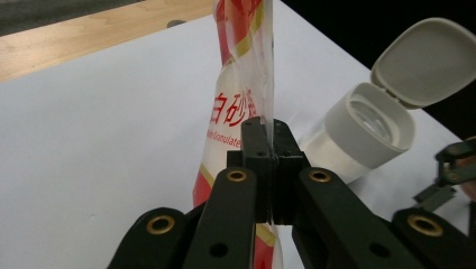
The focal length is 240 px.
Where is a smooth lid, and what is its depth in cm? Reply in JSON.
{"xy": [423, 68], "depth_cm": 24.0}
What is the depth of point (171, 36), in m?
0.350
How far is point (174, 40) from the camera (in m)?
0.347
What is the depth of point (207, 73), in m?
0.334
